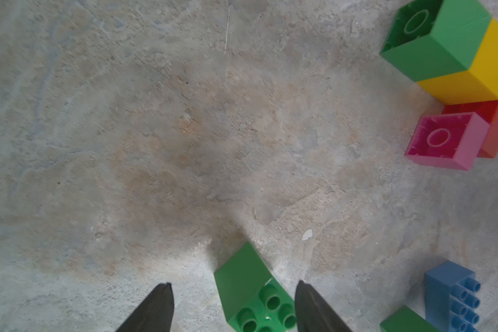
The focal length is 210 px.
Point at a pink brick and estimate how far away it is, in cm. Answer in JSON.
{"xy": [449, 137], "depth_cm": 14.2}
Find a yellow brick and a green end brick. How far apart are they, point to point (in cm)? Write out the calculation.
Yellow brick: pixel (478, 84), depth: about 13.4 cm
Green end brick: pixel (256, 302), depth: about 10.5 cm
Difference in the image plane: about 18.2 cm
Depth difference = 13.4 - 10.5 = 2.9 cm
Total distance = sqrt(difference in the image plane^2 + depth difference^2) = sqrt(18.2^2 + 2.9^2) = 18.4 cm
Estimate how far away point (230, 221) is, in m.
0.133
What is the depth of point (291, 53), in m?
0.126
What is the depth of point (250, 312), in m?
0.106
